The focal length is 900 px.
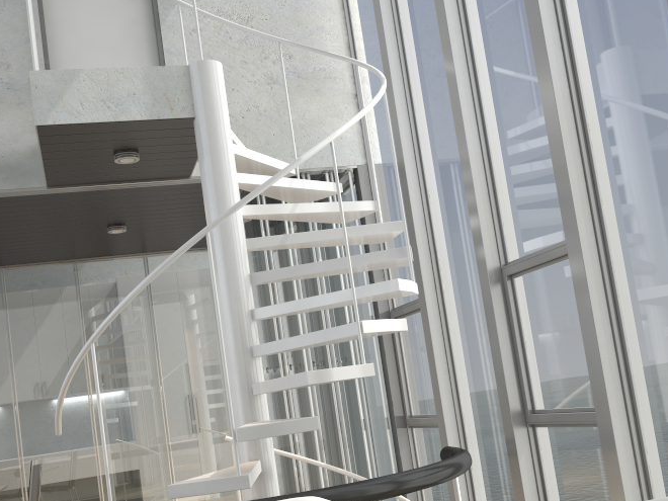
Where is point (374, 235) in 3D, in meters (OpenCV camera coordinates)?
(0.23, -0.08, 5.11)

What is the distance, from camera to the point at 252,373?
4.76m

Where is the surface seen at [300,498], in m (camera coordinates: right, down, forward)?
(-0.13, 0.94, 3.35)

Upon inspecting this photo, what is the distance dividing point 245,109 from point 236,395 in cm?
243

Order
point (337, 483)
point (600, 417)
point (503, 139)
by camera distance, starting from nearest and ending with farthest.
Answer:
1. point (600, 417)
2. point (503, 139)
3. point (337, 483)

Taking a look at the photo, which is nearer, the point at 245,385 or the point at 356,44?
the point at 245,385

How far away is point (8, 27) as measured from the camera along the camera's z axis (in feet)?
20.0

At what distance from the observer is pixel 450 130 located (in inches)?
206

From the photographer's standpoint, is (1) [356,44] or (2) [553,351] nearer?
(2) [553,351]

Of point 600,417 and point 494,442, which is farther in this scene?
point 494,442

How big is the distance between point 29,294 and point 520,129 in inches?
221

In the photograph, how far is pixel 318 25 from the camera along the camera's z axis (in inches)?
264

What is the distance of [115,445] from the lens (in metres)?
8.36

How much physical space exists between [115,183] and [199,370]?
309 cm

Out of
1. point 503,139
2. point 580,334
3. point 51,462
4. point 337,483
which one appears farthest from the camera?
point 51,462

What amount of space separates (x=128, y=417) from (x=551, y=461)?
507 centimetres

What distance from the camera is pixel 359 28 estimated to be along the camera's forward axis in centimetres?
658

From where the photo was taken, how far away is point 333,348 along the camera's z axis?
630 cm

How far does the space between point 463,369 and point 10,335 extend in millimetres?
4832

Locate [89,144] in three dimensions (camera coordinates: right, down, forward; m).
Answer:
(-1.40, -0.61, 5.19)

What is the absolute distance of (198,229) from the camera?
7979 millimetres

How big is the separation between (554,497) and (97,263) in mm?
5518

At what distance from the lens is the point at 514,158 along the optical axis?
4.52 meters
